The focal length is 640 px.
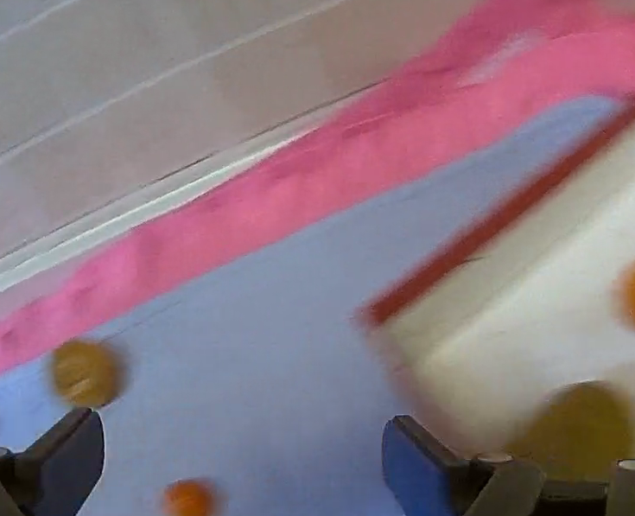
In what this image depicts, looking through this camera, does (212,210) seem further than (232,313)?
Yes

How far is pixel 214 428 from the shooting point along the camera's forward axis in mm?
350

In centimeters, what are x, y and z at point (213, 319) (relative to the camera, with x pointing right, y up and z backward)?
(-6.4, -3.8, -39.6)

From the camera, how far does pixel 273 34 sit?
398 mm

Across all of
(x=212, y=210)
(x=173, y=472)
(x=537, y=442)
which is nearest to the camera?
(x=537, y=442)

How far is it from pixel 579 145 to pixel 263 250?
0.686 ft

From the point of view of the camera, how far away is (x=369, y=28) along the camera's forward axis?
1.363 feet

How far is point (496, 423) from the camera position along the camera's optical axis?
303 millimetres

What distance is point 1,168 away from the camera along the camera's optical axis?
39.7 cm

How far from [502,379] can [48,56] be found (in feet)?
1.04

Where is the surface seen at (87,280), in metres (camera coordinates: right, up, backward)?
(-0.166, -0.016, -0.448)

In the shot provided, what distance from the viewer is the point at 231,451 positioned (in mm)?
337

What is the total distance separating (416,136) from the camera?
0.42 metres

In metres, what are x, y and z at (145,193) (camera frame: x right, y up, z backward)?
(-0.122, 0.047, -0.448)

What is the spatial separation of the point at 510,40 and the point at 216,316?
11.02 inches

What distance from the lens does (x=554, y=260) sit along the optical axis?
345 mm

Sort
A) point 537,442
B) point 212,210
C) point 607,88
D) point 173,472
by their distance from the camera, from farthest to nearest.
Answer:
1. point 212,210
2. point 607,88
3. point 173,472
4. point 537,442

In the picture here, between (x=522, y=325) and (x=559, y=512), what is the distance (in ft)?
0.83

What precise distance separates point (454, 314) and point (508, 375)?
0.04 meters

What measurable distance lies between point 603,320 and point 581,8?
23.4cm

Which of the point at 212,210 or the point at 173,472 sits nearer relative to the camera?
the point at 173,472

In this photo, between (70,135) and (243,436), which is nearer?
(243,436)

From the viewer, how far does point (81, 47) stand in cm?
36.1
